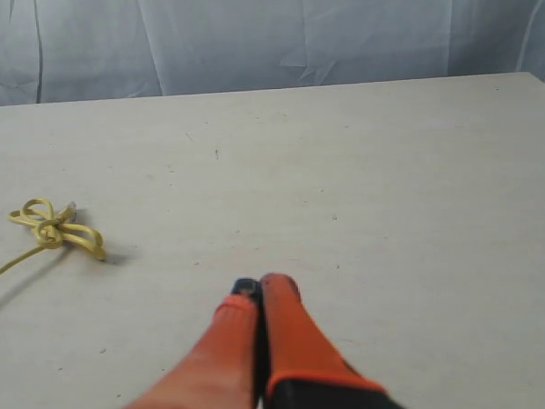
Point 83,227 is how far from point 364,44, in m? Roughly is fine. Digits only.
0.52
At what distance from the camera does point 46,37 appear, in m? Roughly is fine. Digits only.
0.70
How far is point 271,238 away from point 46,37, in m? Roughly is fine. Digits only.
0.56
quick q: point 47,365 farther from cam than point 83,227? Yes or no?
no
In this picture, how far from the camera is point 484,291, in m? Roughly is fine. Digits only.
0.34
